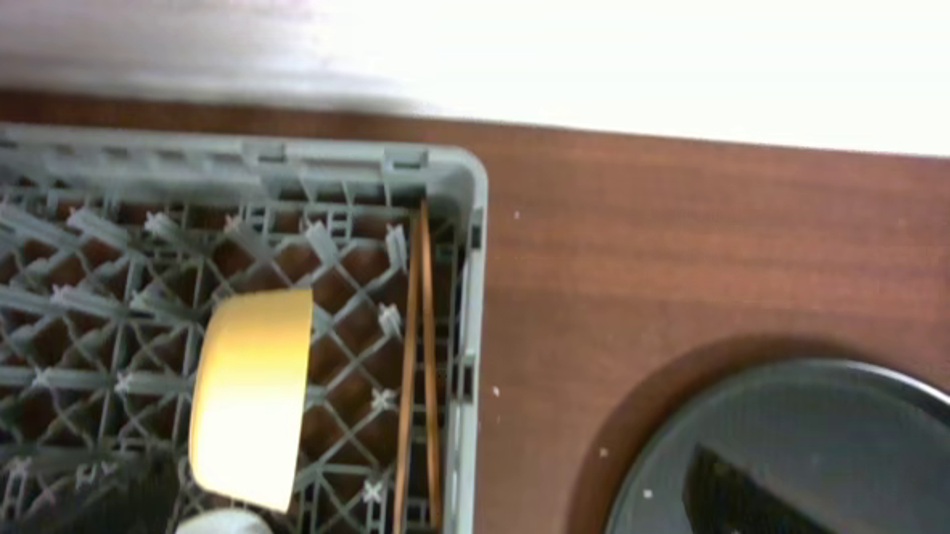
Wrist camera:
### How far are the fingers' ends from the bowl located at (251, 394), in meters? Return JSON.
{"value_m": 0.168}

